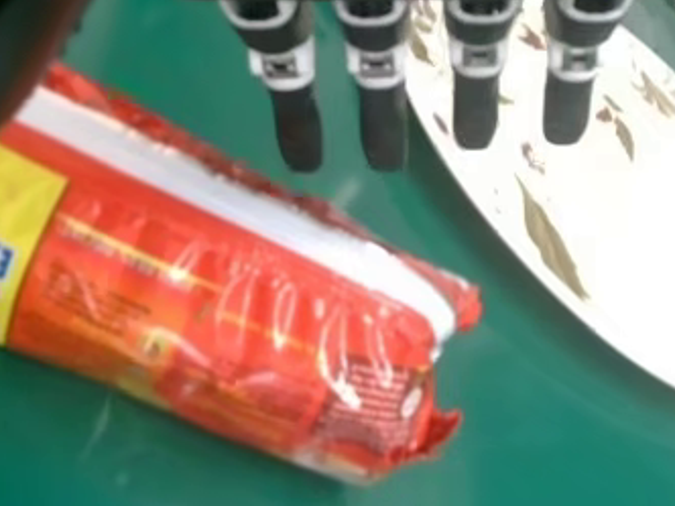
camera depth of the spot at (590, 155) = 35.9 centimeters.
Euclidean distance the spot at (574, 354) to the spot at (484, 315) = 4.1 centimeters.
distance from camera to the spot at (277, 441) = 16.2 centimeters.
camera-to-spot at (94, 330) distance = 14.7 centimeters.
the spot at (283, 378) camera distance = 15.4 centimeters.
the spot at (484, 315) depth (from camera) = 25.4 centimeters.
